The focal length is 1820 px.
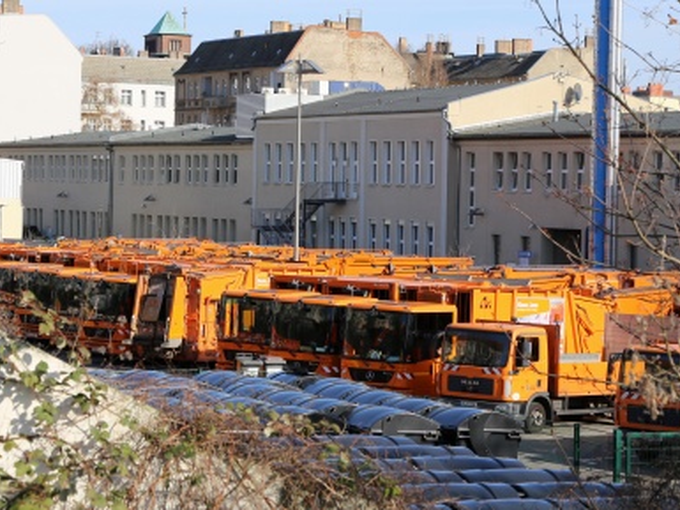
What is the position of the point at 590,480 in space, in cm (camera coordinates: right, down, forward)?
(220, 198, 1599)

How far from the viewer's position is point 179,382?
504 inches

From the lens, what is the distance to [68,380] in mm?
10766

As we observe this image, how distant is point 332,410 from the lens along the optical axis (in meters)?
20.6

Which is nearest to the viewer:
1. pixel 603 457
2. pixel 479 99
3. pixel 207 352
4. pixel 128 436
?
pixel 128 436

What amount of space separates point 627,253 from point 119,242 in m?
16.5

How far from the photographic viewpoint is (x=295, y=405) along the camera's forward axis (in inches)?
789

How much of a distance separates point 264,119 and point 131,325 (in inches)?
1440

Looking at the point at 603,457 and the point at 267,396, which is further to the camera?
the point at 603,457

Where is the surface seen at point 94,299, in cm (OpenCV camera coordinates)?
(-592, 107, 4400)

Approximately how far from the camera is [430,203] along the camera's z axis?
225 ft

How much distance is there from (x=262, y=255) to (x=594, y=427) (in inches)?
833

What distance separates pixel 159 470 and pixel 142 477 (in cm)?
17

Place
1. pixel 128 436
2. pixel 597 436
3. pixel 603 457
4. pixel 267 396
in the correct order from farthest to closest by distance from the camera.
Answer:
pixel 597 436
pixel 603 457
pixel 267 396
pixel 128 436

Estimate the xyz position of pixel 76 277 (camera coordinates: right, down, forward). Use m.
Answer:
(-6.61, 0.58, 45.81)

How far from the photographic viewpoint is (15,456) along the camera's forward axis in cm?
1058

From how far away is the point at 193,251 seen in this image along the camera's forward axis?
54.3 meters

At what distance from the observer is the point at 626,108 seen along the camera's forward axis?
29.8 ft

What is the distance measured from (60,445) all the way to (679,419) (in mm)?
20035

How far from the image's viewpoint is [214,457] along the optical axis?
1118cm

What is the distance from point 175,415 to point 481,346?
2249 cm

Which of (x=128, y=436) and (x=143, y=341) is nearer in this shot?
(x=128, y=436)

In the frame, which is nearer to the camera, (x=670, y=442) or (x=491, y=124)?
(x=670, y=442)
